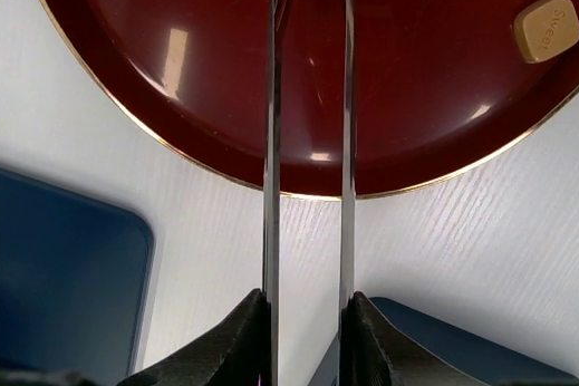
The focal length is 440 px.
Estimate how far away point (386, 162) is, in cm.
24.6
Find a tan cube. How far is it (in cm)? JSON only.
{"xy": [547, 28], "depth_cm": 20.5}
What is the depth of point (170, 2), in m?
0.225
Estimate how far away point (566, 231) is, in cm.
26.1
